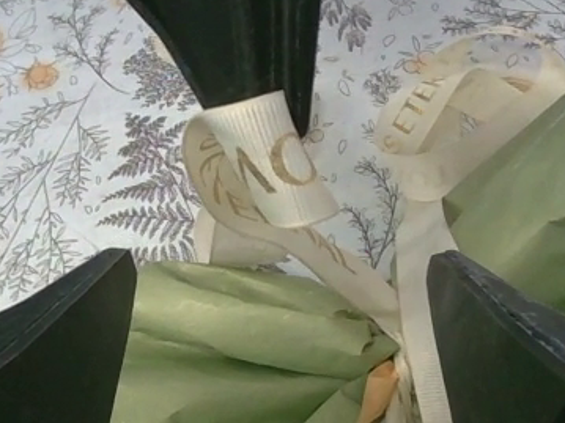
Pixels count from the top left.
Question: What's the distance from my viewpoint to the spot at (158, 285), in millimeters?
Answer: roughly 226 mm

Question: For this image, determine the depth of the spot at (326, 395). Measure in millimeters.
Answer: roughly 222 mm

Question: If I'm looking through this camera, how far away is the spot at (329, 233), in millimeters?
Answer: roughly 298 mm

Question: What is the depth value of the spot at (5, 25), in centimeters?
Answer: roughly 39.8 cm

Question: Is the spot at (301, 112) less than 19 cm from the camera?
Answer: yes

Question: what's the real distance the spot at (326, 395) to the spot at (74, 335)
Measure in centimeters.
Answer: roughly 12.8 cm

